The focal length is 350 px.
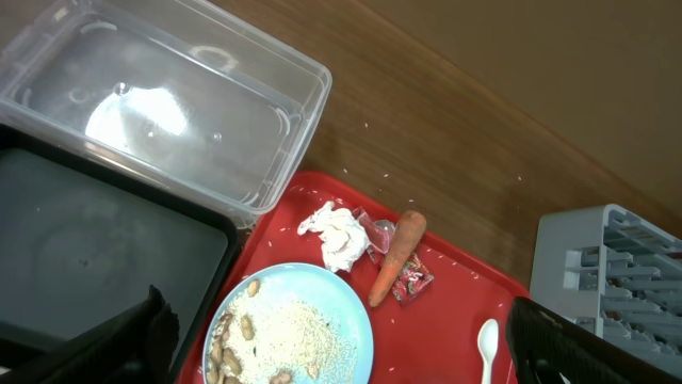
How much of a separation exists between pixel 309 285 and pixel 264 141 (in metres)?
0.19

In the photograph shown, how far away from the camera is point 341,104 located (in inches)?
19.83

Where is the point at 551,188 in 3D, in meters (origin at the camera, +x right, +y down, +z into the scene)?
(0.361, -0.008, 0.592)

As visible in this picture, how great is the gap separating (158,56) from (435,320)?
0.49 meters

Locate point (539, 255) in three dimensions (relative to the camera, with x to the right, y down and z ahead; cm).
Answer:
(30.5, 9.7, 53.0)

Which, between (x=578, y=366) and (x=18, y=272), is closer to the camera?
(x=578, y=366)

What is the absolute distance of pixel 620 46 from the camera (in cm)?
46.3

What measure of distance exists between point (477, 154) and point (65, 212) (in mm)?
554

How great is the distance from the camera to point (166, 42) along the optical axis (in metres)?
0.44

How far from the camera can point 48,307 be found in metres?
0.33

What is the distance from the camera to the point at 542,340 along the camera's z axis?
0.08m

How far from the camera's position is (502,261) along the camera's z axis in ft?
1.70

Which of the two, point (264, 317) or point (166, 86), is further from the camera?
point (166, 86)

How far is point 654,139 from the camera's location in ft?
1.85

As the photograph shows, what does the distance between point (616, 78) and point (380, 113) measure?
1.145 ft

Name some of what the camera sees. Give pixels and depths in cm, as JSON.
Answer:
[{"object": "flat red tray", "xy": [458, 278], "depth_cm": 48.1}]

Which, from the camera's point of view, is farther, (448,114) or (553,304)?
(448,114)

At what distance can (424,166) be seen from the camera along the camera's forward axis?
51.9 cm
